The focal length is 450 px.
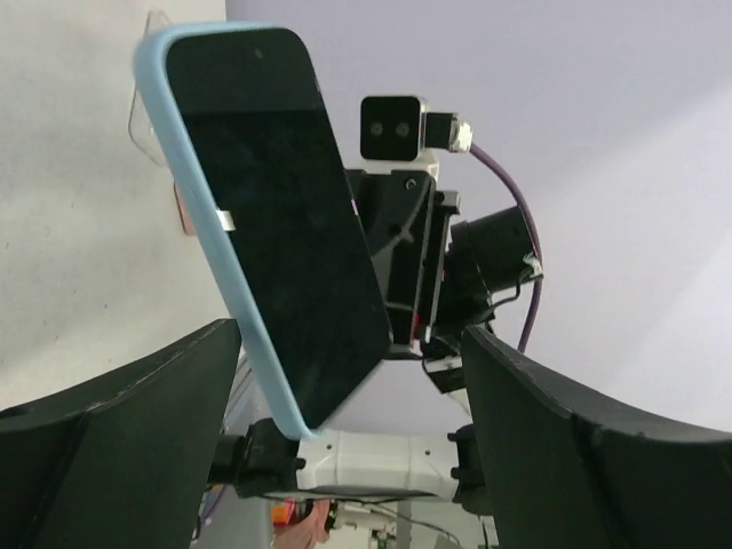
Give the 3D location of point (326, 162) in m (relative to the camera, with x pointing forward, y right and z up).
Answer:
(0.188, -0.015, 0.049)

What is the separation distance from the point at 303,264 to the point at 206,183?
0.163 feet

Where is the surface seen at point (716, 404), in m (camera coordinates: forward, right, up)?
(0.855, 0.680, -0.240)

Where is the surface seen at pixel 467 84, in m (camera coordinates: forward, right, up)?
(0.723, 0.167, 0.316)

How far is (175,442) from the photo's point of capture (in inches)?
4.00

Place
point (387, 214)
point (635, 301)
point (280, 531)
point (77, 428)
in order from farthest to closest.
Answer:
1. point (280, 531)
2. point (635, 301)
3. point (387, 214)
4. point (77, 428)

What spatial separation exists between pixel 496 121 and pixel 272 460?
0.612 metres

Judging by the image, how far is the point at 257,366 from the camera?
16.3 centimetres

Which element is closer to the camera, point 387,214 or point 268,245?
point 268,245

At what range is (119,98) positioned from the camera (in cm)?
41.4

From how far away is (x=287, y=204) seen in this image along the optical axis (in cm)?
16.8

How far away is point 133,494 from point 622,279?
0.886 m

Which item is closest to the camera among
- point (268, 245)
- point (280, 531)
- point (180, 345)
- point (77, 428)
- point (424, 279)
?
point (77, 428)

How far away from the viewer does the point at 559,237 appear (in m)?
0.788

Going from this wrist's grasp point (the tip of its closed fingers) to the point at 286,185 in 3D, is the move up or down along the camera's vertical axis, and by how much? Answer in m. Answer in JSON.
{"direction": "up", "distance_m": 0.052}

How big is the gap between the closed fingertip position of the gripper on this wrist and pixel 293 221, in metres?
0.050

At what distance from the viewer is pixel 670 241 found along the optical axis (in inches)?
30.97

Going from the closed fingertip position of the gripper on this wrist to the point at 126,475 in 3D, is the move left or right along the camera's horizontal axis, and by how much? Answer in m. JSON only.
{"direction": "left", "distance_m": 0.038}

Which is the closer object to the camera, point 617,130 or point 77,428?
point 77,428

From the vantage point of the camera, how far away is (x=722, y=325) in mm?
822

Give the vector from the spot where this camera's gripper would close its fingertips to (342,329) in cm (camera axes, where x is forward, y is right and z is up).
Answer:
(4.4, -0.4, -0.4)

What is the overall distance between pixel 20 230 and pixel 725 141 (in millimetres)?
962

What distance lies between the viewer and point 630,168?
0.753 metres

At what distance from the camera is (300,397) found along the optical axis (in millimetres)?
171

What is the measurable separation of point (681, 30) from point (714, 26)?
0.159ft

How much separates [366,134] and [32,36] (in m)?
0.249

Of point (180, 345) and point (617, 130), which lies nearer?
point (180, 345)
